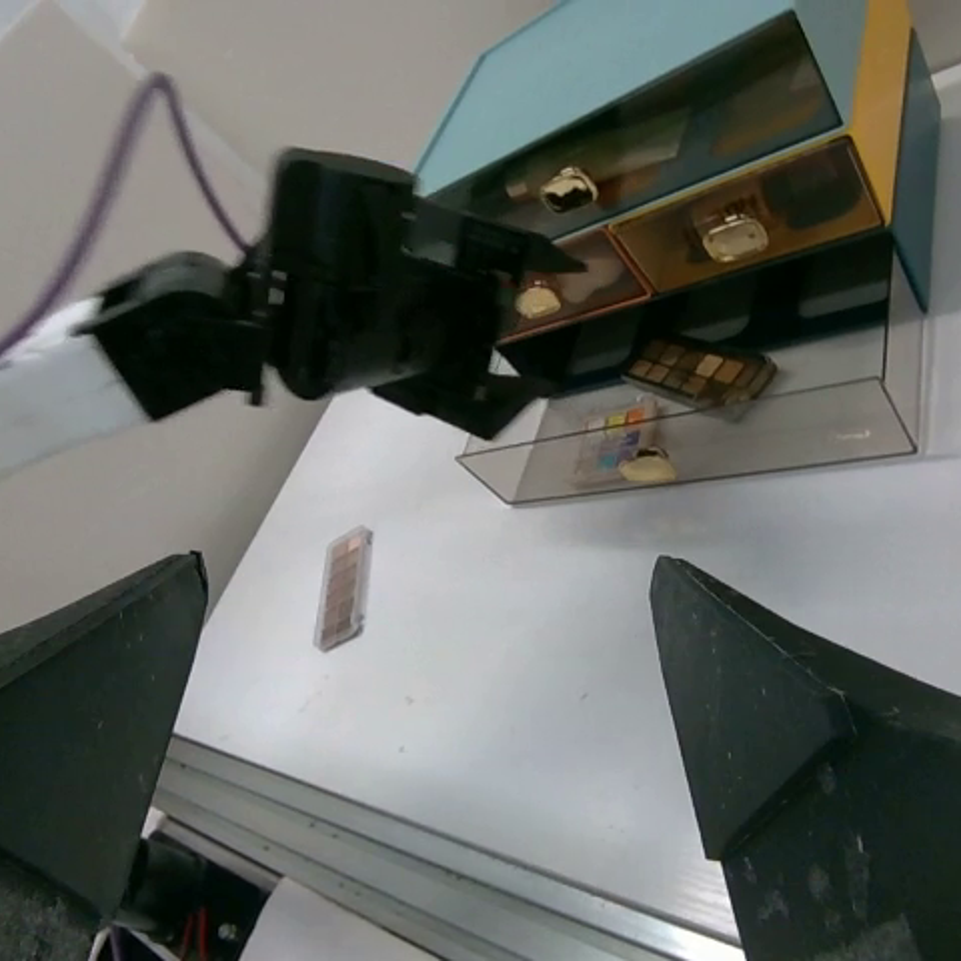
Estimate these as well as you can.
Along the tool axis, the gold drawer knob located at <571, 189> sits beyond the tool tip by 0.40 m.
Measured against the claw, the gold drawer knob located at <571, 189> lies right.
